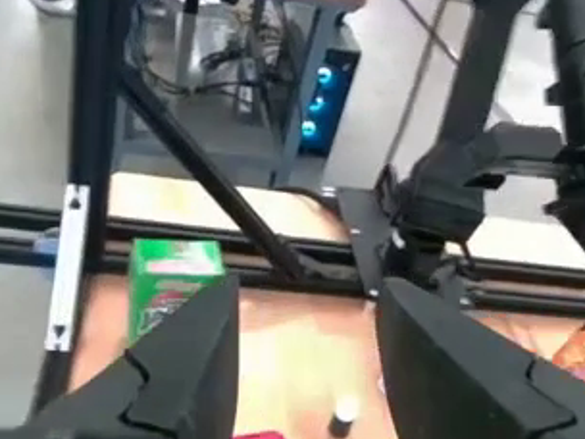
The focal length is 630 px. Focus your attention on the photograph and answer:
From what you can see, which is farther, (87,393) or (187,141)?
(187,141)

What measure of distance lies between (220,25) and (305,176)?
106.9cm

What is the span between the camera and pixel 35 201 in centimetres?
198.9

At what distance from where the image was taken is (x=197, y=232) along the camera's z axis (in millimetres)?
709

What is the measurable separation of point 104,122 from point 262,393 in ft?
0.93

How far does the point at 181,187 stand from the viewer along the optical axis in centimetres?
78.9

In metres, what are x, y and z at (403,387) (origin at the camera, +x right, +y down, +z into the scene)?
(0.016, 0.025, 0.094)

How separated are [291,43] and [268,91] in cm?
21.9

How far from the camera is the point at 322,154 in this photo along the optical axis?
8.288 ft

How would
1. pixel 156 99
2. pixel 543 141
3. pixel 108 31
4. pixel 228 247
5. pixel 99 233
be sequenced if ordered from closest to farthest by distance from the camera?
pixel 543 141
pixel 108 31
pixel 156 99
pixel 99 233
pixel 228 247

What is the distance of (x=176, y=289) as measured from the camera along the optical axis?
50.8 cm

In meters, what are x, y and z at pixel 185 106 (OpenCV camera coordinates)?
(-0.411, -0.432, 2.360)

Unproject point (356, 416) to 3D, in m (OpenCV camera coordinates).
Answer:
(0.058, 0.179, 0.580)

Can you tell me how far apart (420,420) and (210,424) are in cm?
3.0

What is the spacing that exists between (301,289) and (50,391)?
283 mm

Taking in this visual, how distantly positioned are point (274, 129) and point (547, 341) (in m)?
1.65

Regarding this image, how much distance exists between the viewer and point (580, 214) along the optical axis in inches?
14.02

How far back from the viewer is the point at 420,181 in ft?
2.09

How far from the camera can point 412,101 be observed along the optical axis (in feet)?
9.92

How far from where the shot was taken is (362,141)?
274.1 cm

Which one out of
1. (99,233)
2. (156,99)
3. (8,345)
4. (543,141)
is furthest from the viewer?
(8,345)

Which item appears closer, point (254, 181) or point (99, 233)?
point (99, 233)

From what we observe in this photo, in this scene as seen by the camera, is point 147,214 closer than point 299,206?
Yes
